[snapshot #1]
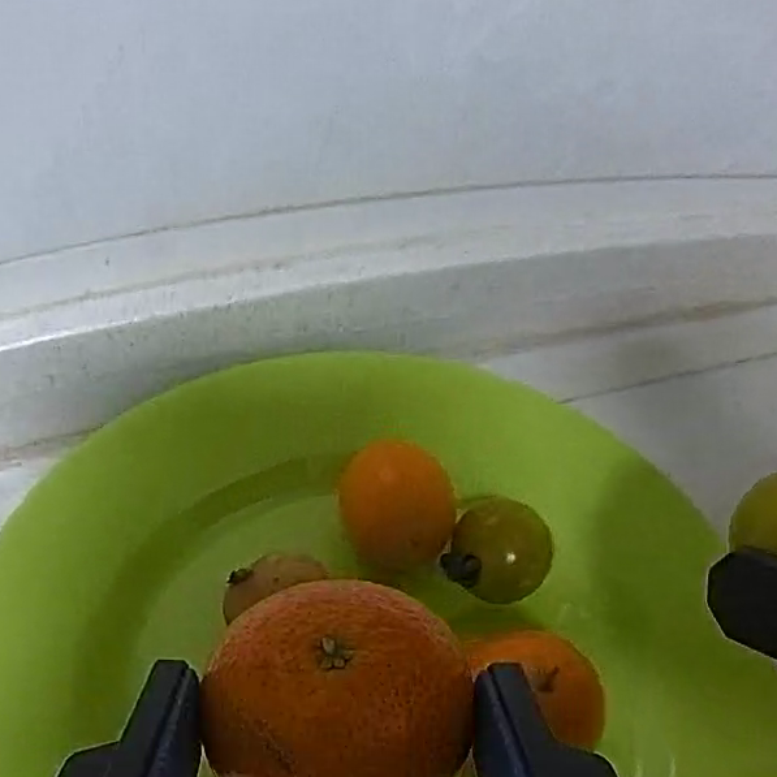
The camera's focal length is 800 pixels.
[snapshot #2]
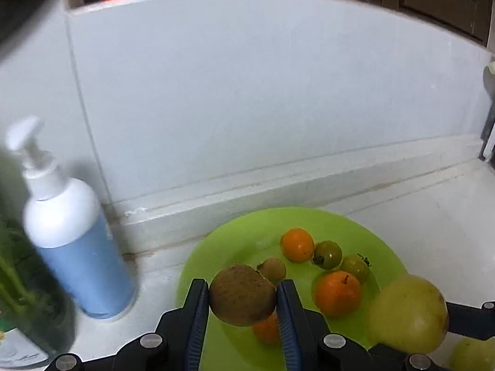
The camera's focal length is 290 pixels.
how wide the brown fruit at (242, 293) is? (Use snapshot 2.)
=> 28 mm
